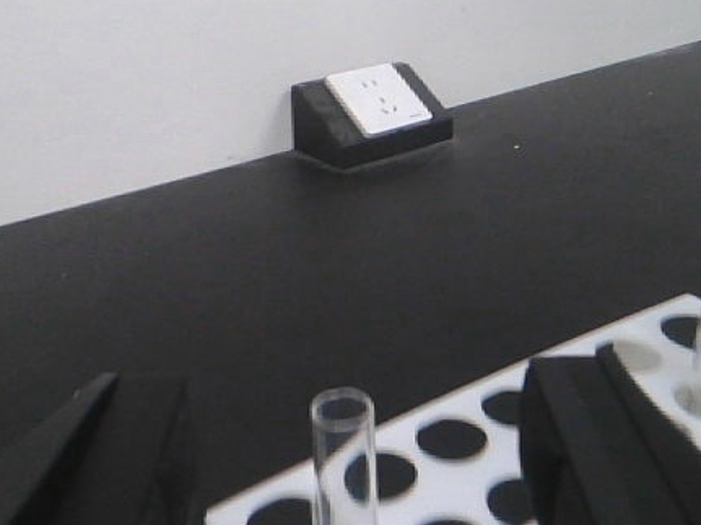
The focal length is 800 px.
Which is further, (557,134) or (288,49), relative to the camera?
(557,134)

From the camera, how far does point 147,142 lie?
0.736 m

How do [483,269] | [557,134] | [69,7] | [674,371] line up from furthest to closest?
[557,134]
[69,7]
[483,269]
[674,371]

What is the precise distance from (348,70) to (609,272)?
1.236ft

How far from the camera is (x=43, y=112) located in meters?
0.671

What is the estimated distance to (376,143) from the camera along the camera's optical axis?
2.563 ft

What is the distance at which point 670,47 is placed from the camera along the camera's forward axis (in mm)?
1186

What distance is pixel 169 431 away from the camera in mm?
106

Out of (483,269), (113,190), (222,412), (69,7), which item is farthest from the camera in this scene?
(113,190)

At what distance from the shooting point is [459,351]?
19.12 inches

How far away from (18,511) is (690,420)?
24.2 cm

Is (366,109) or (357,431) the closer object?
(357,431)

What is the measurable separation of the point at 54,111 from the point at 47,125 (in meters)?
0.014

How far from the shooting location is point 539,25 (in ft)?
3.273

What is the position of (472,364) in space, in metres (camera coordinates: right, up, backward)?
(0.072, -0.060, -0.474)

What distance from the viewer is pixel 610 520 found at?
8.3cm

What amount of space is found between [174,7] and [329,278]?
1.007ft

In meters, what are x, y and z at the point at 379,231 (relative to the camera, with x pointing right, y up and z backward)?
(0.024, 0.025, -0.647)

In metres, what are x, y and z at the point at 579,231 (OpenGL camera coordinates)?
(0.181, 0.025, -0.632)

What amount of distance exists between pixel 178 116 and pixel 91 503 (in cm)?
68.7

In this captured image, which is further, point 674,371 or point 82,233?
point 82,233

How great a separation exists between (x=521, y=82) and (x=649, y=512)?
98.3 centimetres

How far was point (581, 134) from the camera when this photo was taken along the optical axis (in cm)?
84.5
